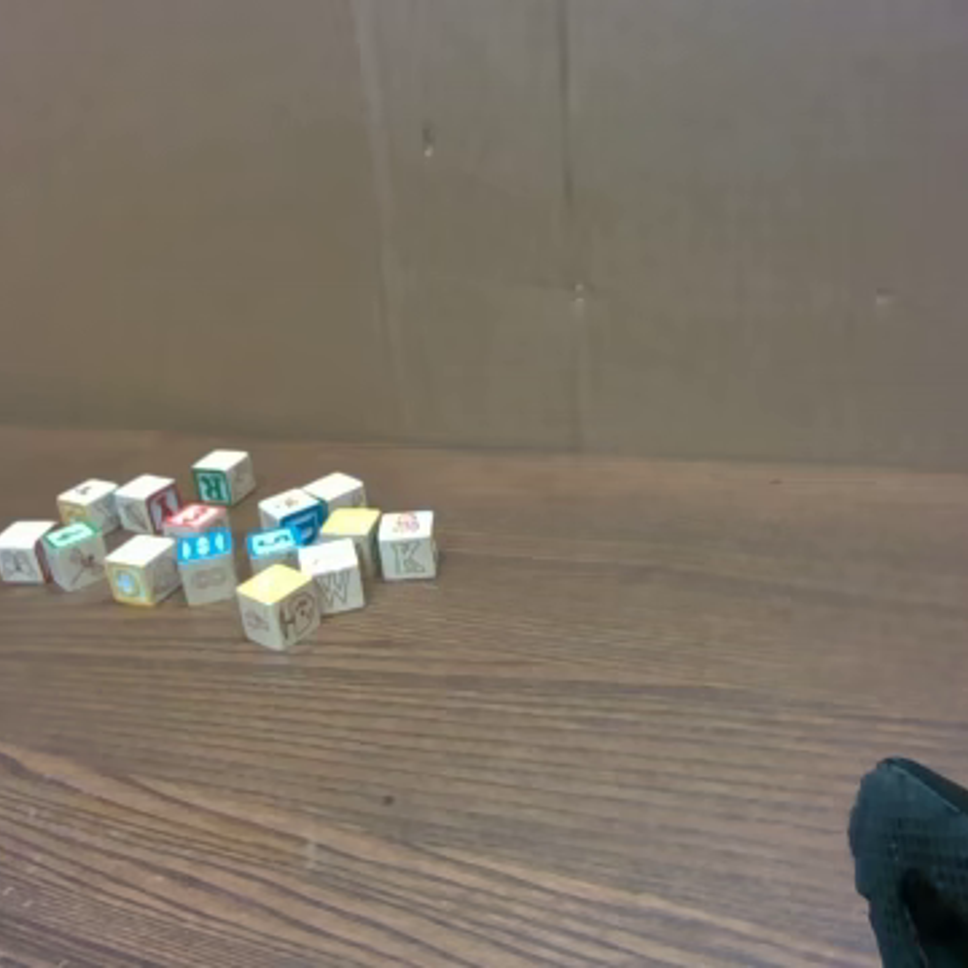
For a two-finger grasp, how wide is the small cube located at <275, 595>?
4.2 cm
Tell me how wide the yellow-faced cube located at <143, 563> is.
4.0 cm
Find the depth of the small cube located at <275, 595>.
45.2 cm
